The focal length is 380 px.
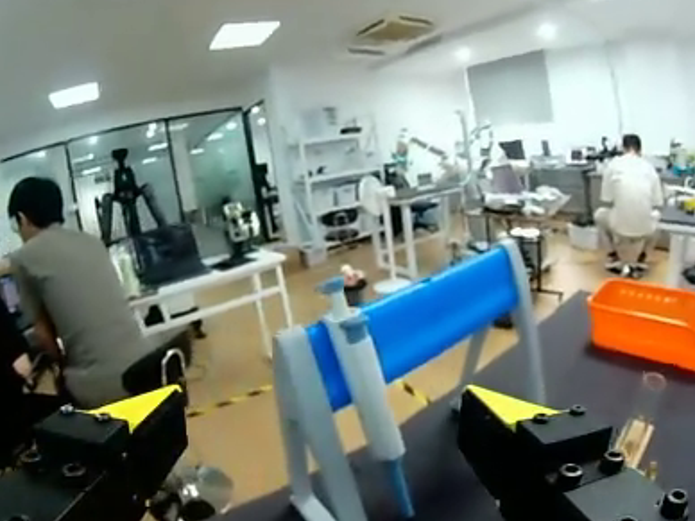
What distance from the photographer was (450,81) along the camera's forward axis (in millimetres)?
5936

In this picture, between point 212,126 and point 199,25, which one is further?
point 212,126

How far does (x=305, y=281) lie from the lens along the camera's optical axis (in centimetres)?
386.3

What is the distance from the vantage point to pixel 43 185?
0.967m

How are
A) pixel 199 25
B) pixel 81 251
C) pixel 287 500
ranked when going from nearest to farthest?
1. pixel 287 500
2. pixel 81 251
3. pixel 199 25

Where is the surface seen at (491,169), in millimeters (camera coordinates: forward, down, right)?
(2288, -582, 937)

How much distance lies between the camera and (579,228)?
3405mm

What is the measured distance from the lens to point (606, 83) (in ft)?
13.057

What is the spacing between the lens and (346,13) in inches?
124.54

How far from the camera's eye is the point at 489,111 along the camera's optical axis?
5.788 m

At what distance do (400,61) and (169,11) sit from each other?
3.394 metres

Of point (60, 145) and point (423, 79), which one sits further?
point (423, 79)

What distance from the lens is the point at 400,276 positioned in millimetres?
3561

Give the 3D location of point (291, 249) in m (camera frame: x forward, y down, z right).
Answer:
(4.274, -0.120, -0.635)

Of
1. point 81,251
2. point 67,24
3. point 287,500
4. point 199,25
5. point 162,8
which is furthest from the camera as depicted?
point 199,25

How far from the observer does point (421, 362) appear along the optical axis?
326 millimetres

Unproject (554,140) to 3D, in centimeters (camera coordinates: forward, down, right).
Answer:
(498.1, -179.2, 317.6)

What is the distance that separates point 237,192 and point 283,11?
3.286 metres

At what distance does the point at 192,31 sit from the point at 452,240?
3269 mm

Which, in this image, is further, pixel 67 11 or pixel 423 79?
pixel 423 79

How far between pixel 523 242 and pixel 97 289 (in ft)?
9.261

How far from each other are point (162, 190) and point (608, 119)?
654.0 cm

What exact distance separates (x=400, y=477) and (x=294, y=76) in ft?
16.571
